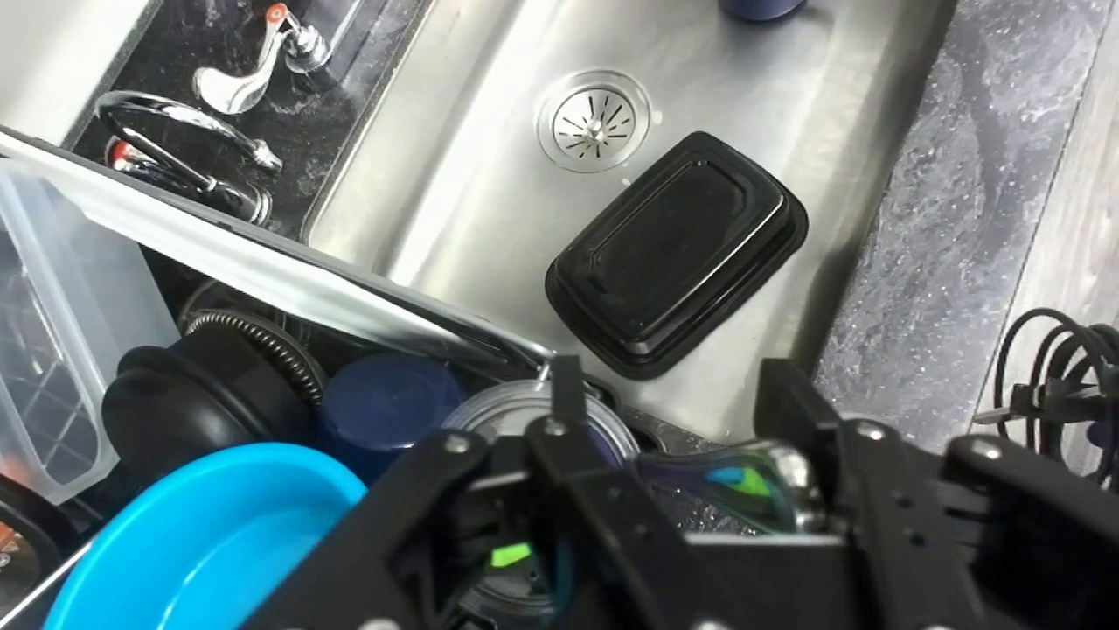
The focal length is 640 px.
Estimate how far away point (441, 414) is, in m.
0.248
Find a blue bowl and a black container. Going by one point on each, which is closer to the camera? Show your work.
Blue bowl: pixel (228, 535), depth: about 24.6 cm
Black container: pixel (682, 255), depth: about 56.6 cm
Depths: 24.6 < 56.6
Closer to the camera: blue bowl
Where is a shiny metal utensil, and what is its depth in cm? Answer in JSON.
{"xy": [787, 476], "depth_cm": 14.0}
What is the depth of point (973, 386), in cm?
37.8
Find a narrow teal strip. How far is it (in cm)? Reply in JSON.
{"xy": [564, 563], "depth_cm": 10.6}
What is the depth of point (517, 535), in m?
0.120
